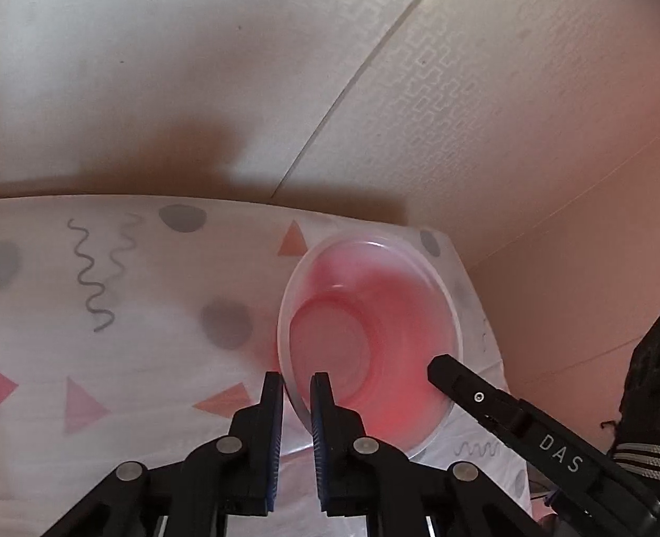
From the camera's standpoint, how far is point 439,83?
216 millimetres

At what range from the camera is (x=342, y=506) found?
62 mm

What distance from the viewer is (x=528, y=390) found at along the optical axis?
29.62 inches

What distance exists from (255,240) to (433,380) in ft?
0.458

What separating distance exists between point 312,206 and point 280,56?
0.173m

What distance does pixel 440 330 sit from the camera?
0.184m

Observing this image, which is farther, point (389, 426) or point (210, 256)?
point (210, 256)

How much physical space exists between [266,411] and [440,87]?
0.834 feet

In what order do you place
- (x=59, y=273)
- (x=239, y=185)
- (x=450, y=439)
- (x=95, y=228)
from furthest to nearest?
(x=239, y=185)
(x=450, y=439)
(x=95, y=228)
(x=59, y=273)

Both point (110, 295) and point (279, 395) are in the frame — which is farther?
point (110, 295)

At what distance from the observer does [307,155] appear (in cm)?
25.2

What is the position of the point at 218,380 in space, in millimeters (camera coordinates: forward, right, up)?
(151, -56, -57)

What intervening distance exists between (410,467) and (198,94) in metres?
0.202

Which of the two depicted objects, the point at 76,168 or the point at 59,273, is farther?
the point at 76,168

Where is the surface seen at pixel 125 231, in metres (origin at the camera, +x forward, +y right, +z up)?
(0.159, -0.117, 0.024)

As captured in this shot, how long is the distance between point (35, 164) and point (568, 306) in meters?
0.958

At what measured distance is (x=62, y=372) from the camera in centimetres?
10.7

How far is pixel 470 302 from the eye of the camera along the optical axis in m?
0.313

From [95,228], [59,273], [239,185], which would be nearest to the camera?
[59,273]

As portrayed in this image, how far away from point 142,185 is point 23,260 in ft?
0.344

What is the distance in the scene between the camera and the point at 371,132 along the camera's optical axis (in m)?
0.250

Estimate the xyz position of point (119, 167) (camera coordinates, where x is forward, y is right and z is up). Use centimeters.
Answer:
(17.6, -13.8, 7.2)

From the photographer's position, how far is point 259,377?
16.5cm
